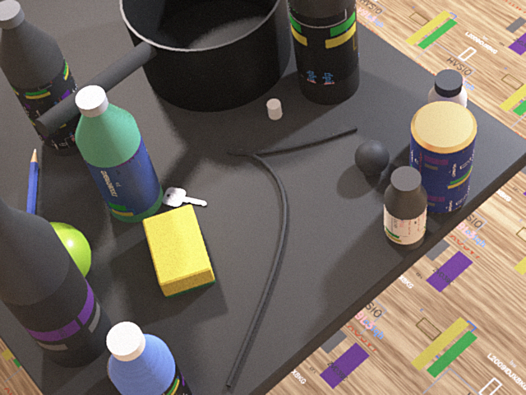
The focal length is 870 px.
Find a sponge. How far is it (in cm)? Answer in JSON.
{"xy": [178, 252], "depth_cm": 94.3}
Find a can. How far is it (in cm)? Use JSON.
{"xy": [443, 153], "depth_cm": 87.2}
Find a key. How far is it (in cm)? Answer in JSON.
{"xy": [178, 198], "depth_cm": 102.1}
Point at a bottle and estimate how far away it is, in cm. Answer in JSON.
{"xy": [142, 364], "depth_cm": 74.7}
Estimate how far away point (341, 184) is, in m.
1.007
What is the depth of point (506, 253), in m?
1.636
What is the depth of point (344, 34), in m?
0.981
